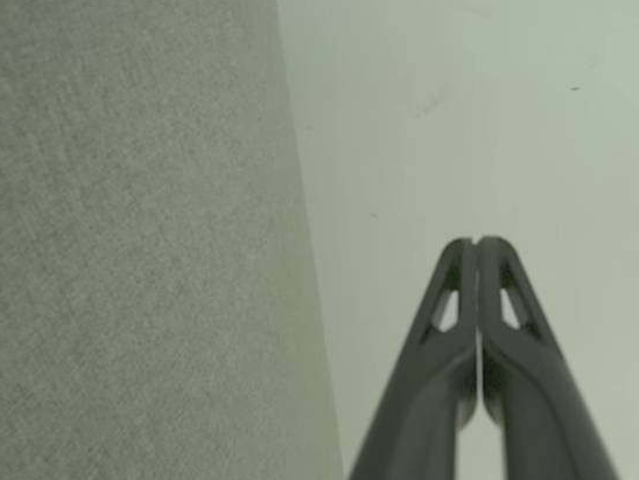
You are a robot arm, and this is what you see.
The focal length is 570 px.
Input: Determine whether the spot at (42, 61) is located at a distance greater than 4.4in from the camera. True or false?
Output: True
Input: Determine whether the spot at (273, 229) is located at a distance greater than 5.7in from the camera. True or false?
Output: True
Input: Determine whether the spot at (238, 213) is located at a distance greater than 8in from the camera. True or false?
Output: True
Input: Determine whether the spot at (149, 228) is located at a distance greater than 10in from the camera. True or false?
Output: False
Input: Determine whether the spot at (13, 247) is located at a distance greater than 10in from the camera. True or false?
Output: False
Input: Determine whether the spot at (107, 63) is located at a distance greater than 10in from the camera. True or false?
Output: False
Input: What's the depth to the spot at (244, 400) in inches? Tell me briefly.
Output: 11.6in.
